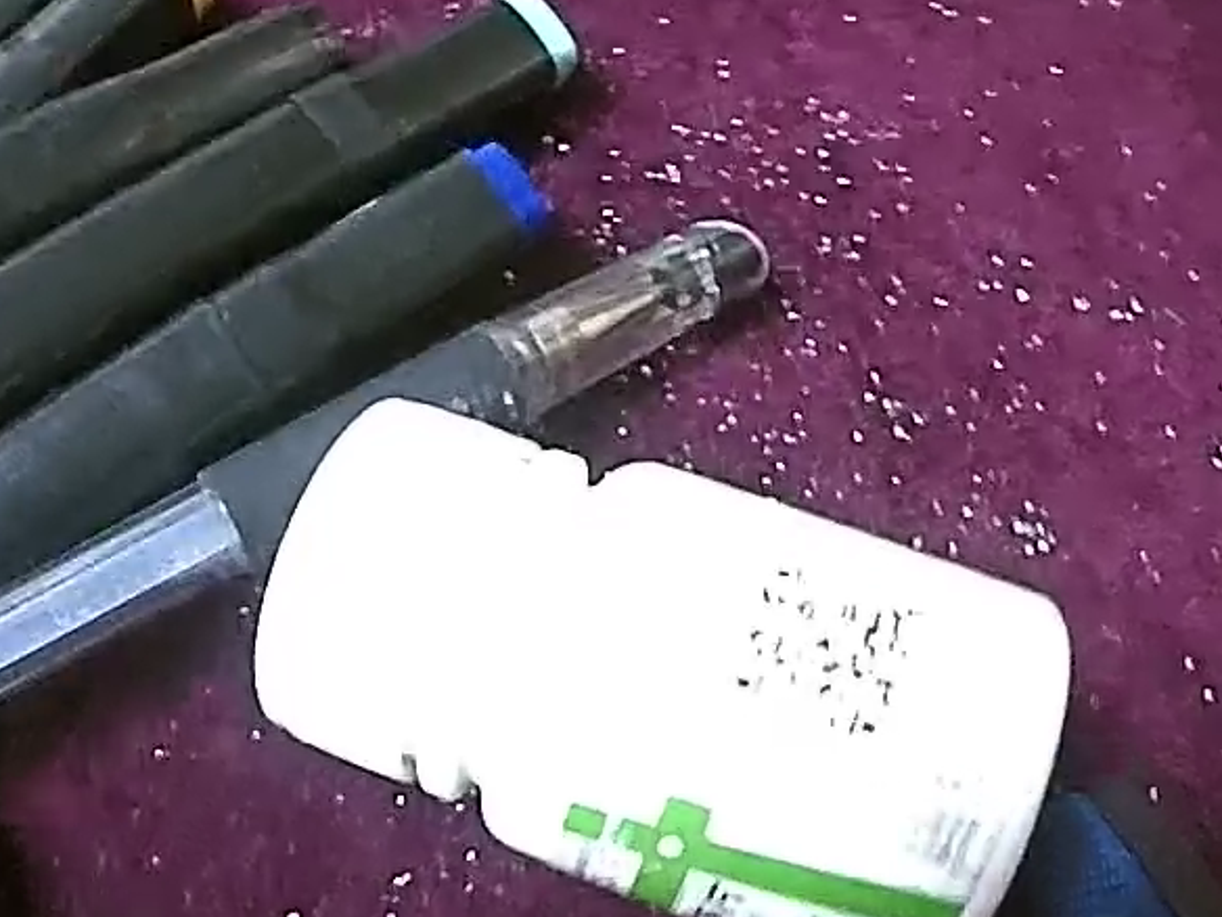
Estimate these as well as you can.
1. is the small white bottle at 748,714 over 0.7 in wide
yes
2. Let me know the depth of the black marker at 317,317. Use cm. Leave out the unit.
12.7
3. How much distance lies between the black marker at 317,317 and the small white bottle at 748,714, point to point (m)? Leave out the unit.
0.062
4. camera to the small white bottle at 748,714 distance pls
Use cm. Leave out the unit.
8.5
